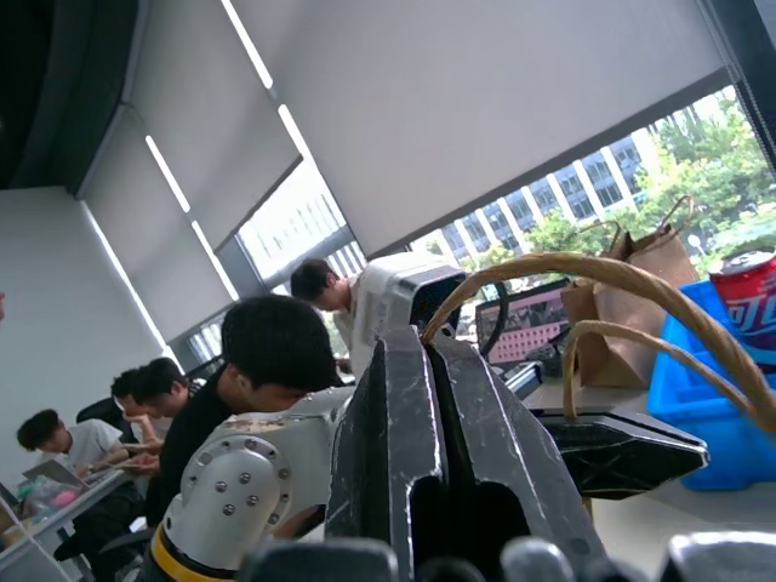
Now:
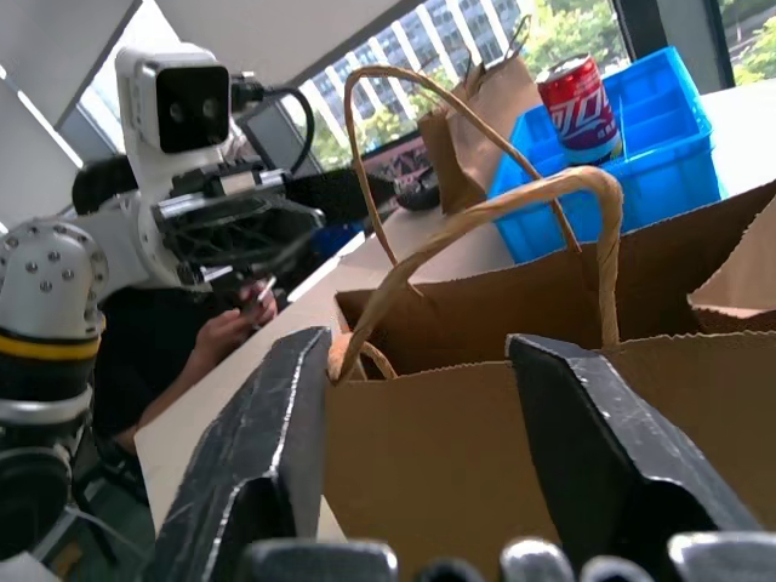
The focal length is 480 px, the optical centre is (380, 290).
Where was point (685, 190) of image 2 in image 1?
out of view
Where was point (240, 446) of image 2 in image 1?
on the gripper
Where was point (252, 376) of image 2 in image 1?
on the gripper
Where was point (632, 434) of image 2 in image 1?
on the gripper
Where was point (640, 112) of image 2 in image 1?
out of view
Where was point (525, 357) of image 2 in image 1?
on the gripper
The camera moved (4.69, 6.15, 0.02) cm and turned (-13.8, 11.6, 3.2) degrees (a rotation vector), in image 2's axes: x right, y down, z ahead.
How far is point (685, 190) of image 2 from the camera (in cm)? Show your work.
In image 1: out of view, so can't triangulate
Estimated depth ≈ 37.5 cm
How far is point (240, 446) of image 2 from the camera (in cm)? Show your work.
In image 1: it moves with the camera, so can't triangulate
Estimated depth ≈ 6.1 cm
